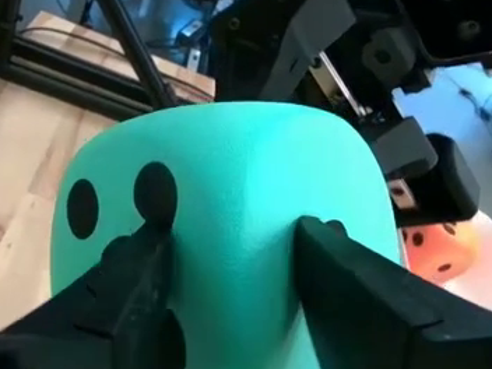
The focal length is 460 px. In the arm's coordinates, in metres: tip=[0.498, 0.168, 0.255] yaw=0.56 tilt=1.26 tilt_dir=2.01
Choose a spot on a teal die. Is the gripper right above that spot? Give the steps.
Teal die: pixel (264, 164)
Where the gripper would land: (241, 246)
Gap right in the picture ≈ -0.004 m
Gap up in the picture ≈ 0.005 m
Picture right, in the arm's axes = (cos(yaw), sin(yaw)) = (cos(0.56), sin(0.56)) = (0.847, 0.531)
Picture up, in the arm's axes = (-sin(yaw), cos(yaw)) = (-0.531, 0.847)
Move = gap right × picture right + gap up × picture up = -0.004 × (0.847, 0.531) + 0.005 × (-0.531, 0.847) = (-0.006, 0.002) m
Goal = tip + move = (0.498, 0.168) + (-0.006, 0.002) = (0.492, 0.170) m
Length of the move = √((-0.006)² + 0.002²) = 0.006 m
Lined up (within 0.02 m)? 0.006 < 0.02, so yes
